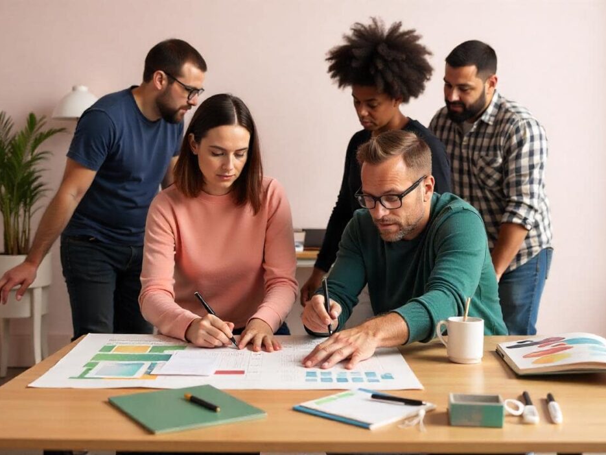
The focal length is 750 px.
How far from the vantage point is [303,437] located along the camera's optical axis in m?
1.20

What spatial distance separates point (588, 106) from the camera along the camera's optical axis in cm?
432

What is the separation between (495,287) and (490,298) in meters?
0.04

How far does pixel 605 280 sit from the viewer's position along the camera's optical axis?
4406mm

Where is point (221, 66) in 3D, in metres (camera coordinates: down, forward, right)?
(-0.92, 4.26, -0.47)

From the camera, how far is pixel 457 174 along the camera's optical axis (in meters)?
2.96

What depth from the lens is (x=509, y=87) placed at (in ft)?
14.1

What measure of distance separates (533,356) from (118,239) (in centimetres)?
178

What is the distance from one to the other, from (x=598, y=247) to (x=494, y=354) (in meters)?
2.93

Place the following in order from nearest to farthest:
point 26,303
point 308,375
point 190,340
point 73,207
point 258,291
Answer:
point 308,375
point 190,340
point 258,291
point 73,207
point 26,303

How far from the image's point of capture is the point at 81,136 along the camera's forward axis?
2.76m

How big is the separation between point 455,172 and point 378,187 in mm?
1097

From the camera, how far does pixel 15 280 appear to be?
242 centimetres

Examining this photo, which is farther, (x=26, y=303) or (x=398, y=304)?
(x=26, y=303)

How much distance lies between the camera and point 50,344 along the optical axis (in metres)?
4.38

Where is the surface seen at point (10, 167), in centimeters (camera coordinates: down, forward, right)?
(-32, 391, -153)

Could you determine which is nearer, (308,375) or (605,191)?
(308,375)

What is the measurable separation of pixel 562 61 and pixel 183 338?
3.26m

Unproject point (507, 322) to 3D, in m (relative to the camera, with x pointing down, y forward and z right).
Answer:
(0.36, 2.84, 0.77)

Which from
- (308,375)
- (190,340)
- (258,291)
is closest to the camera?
(308,375)

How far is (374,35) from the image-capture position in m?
2.67

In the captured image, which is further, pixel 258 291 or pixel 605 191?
pixel 605 191

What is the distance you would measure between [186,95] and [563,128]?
2.42 metres
